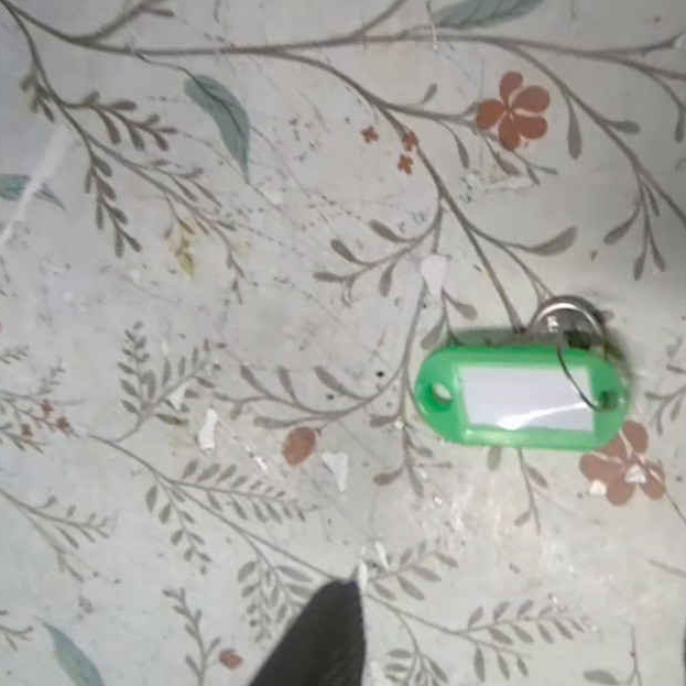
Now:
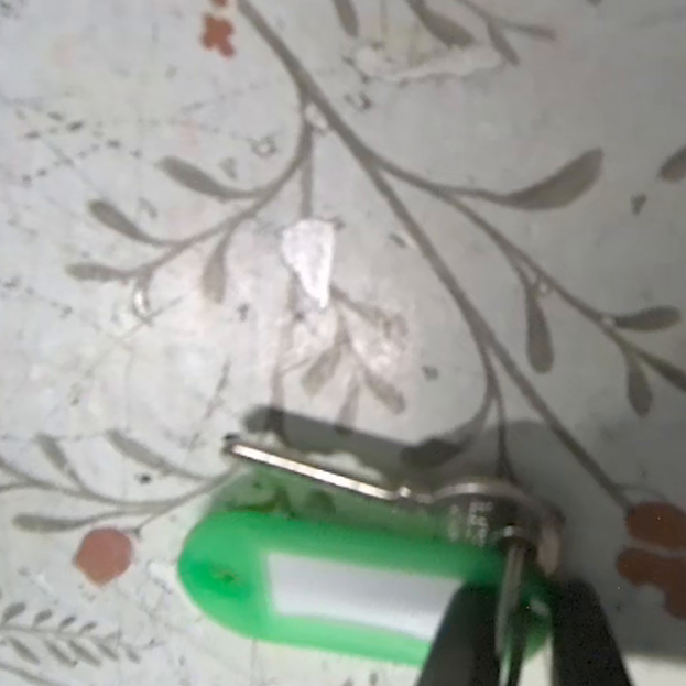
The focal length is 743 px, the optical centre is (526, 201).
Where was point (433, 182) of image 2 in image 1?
[496, 239]
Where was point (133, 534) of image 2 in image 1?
[317, 432]
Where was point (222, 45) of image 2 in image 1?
[407, 169]
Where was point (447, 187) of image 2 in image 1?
[503, 242]
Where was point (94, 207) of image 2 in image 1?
[333, 243]
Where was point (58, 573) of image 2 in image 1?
[271, 456]
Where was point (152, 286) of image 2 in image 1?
[353, 286]
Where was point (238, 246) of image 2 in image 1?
[399, 267]
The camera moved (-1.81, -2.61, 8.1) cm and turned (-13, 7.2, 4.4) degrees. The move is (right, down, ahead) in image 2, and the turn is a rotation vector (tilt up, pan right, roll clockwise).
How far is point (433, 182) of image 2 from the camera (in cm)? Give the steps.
In image 1: (496, 239)
Lens distortion: small
Corrected for the turn = (496, 239) rotated by (13, -7.2, -4.4) degrees = (397, 74)
Disparity in y = 74 - 182 = -108 px
Pixels from centre = 74 - 201 = -127 px
Depth = (focal length * move down - pixels from centre * move ahead) / disparity = (743 * (-2.61) - (-127) * 8.1) / (-108) = (-1939.23 - (-1028.7)) / (-108) = -910.53 / (-108) = 8.4 cm
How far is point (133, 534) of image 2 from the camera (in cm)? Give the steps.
In image 1: (317, 432)
Lens distortion: small, but non-square pixels can throw off triangulation
Depth by eye ~ 10.1 cm
